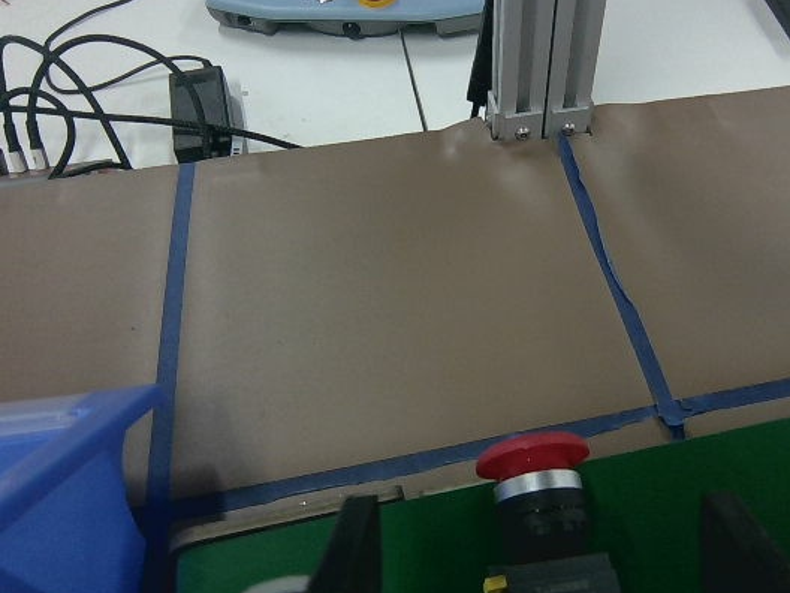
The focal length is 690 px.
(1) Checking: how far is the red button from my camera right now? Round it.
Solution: 24 cm
